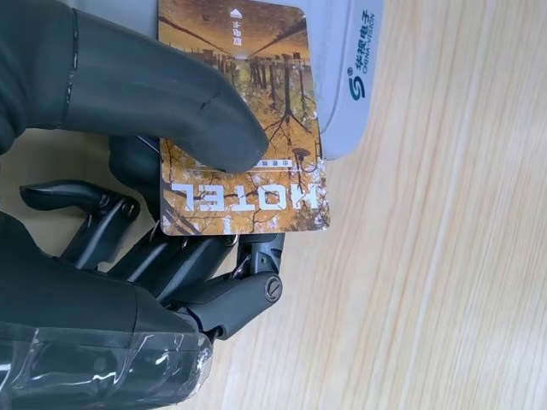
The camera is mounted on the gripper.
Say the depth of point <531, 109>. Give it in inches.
8.6 in
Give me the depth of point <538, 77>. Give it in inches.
8.6 in
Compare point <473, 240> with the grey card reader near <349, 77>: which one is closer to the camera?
the grey card reader near <349, 77>
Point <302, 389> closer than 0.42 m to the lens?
yes
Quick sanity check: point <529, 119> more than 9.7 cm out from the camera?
yes
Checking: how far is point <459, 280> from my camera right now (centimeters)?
21.1 cm
